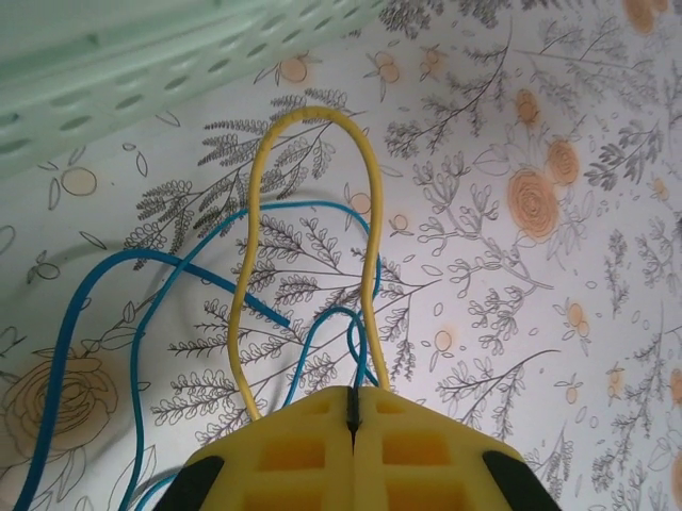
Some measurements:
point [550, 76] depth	25 centimetres
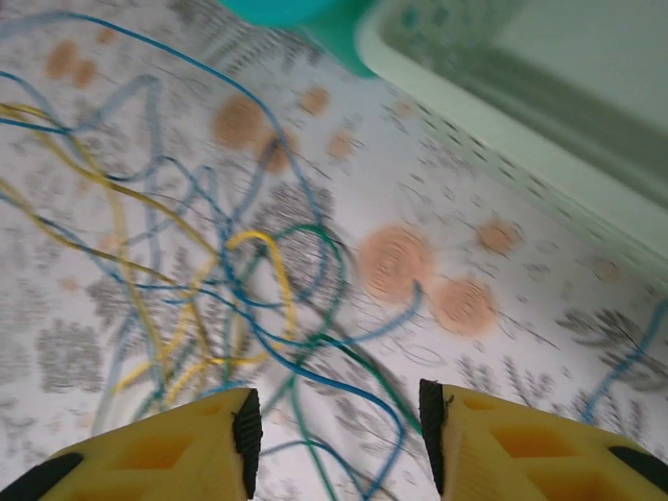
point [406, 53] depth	17 centimetres
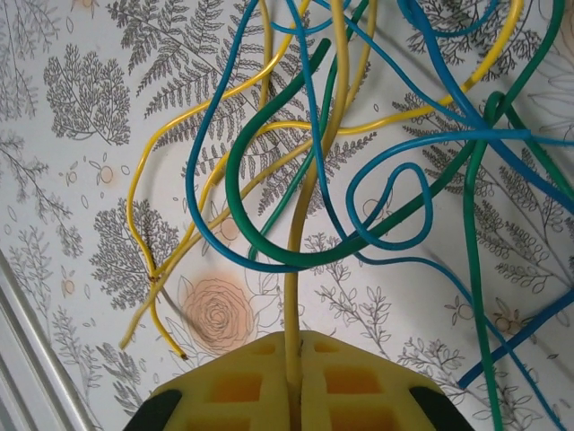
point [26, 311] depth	22 centimetres
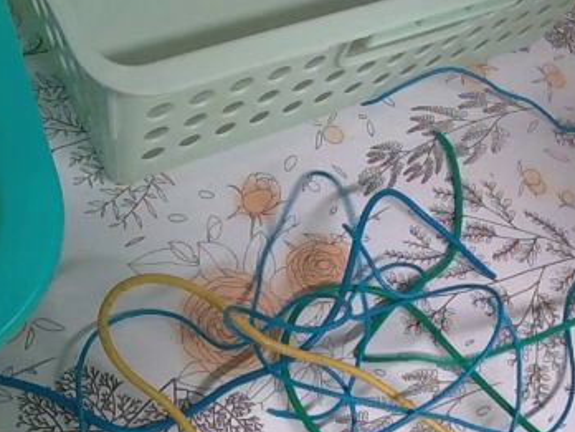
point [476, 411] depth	25 centimetres
